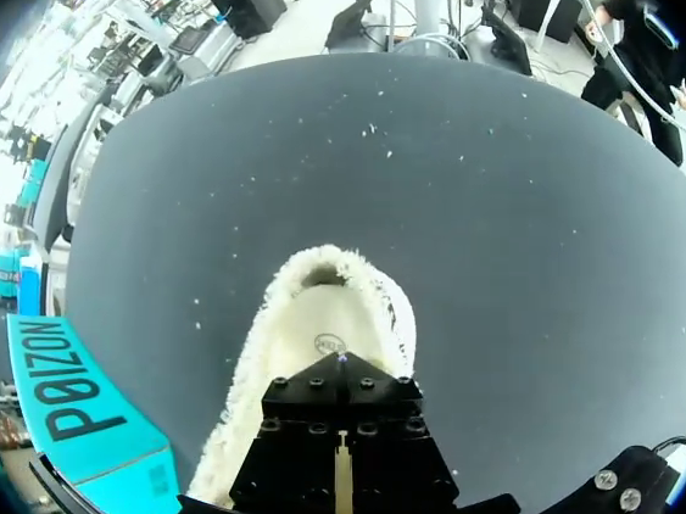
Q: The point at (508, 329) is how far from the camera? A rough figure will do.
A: 13 centimeters
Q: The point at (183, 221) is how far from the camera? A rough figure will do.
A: 19 centimeters
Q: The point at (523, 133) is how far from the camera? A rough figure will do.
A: 14 centimeters
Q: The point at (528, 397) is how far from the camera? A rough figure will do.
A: 11 centimeters
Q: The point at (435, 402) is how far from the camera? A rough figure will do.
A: 13 centimeters
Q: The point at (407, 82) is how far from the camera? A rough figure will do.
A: 17 centimeters
